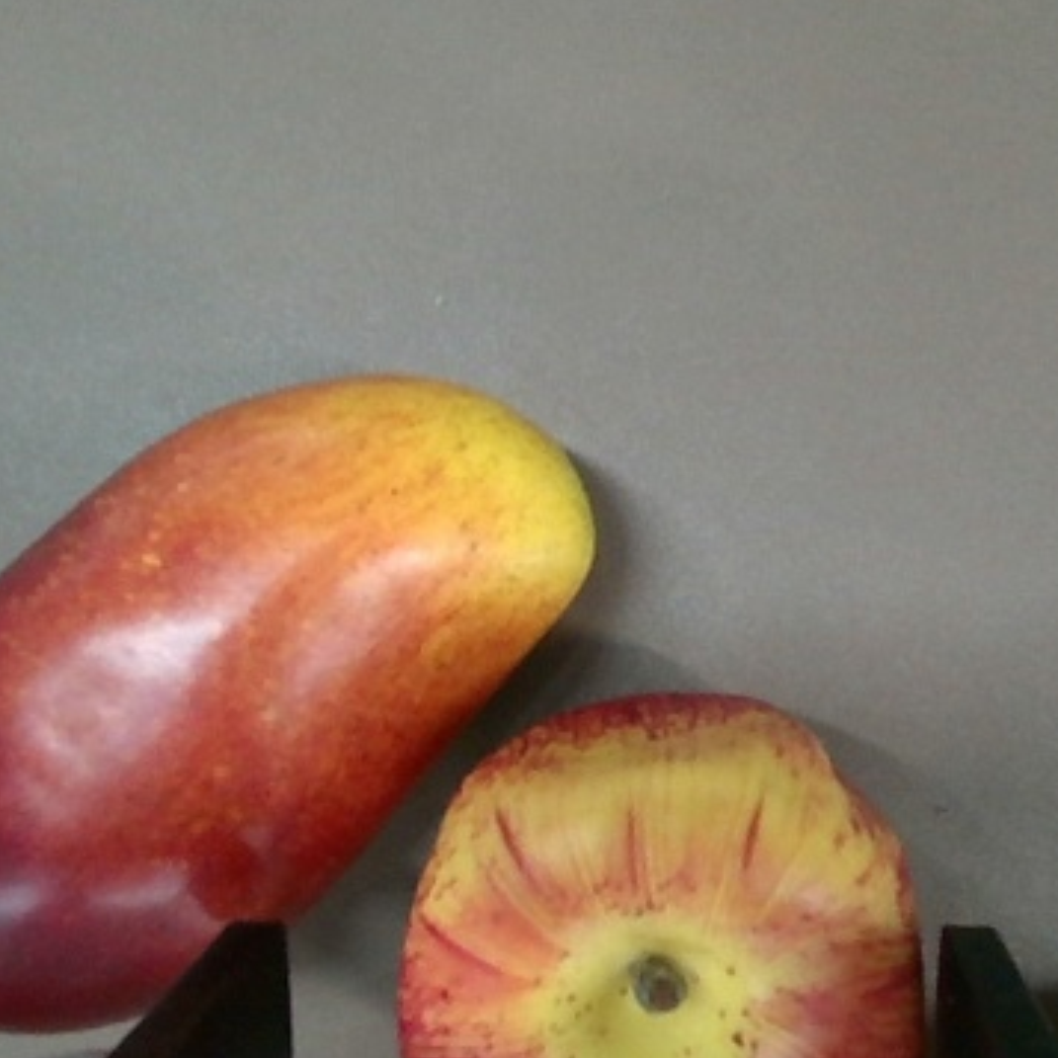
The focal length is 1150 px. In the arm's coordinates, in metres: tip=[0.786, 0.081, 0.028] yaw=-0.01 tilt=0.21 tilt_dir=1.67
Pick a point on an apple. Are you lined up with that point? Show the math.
Apple: pixel (656, 979)
Spot straight below the gripper: (613, 994)
Error right in the image ~ 0.009 m
Error up in the image ~ 0.009 m
Image right, in the arm's axes = (cos(yaw), sin(yaw)) = (cos(-0.01), sin(-0.01)) = (1.000, -0.010)
Image up, in the arm's axes = (-sin(yaw), cos(yaw)) = (0.010, 1.000)
Move = error right * image right + error up * image up = 0.009 * (1.000, -0.010) + 0.009 * (0.010, 1.000) = (0.009, 0.009) m
Goal = tip + move = (0.786, 0.081) + (0.009, 0.009) = (0.795, 0.090) m
Distance to move = sqrt(0.009**2 + 0.009**2) = 0.013 m
Lined up (within 0.02 m)? 0.013 < 0.02, so yes
